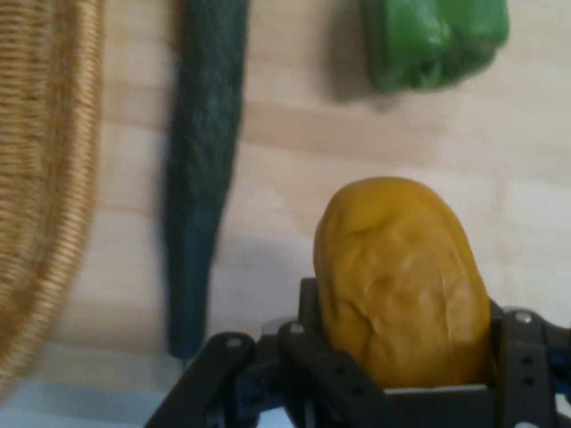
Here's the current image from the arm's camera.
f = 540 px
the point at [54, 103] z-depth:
11.1 in.
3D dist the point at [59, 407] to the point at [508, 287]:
9.7 in.
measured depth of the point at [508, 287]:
11.8 in.
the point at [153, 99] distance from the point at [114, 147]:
1.3 in.
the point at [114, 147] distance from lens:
11.5 in.
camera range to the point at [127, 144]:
11.5 in.
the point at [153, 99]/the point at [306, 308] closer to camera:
The point at [306, 308].
